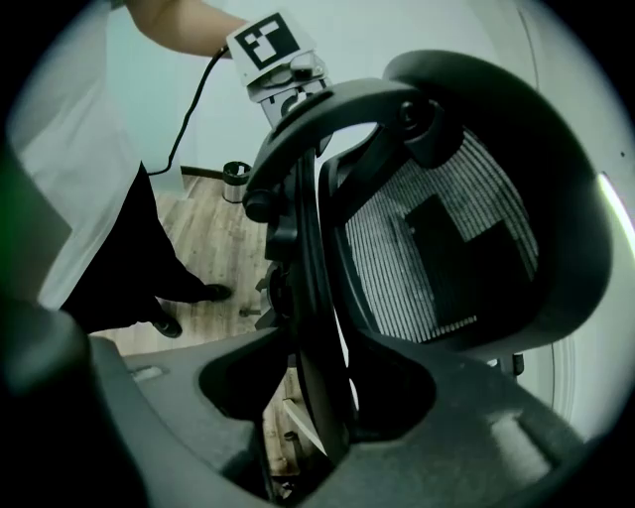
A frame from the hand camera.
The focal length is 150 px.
camera to the surface at (446, 271) distance pls
[A] 0.35 m [B] 0.59 m
B

Which one is more in the foreground, the surface at (249, 282) or the surface at (232, 322)?
[A] the surface at (249, 282) [B] the surface at (232, 322)
B

The surface at (419, 241) and the surface at (229, 199): which of them is farther from the lens?
[A] the surface at (229, 199) [B] the surface at (419, 241)
A

Seen from the camera, which is farther off, the surface at (200, 197) or the surface at (452, 281)?
[A] the surface at (452, 281) [B] the surface at (200, 197)
B

How far apart, point to point, are the surface at (452, 281) and the surface at (249, 282)?
[A] 1.27 m [B] 0.33 m [C] 0.65 m
A

how far away is the surface at (446, 271) from the surface at (419, 241)
[A] 0.22 m [B] 0.14 m [C] 0.09 m [D] 0.35 m
A

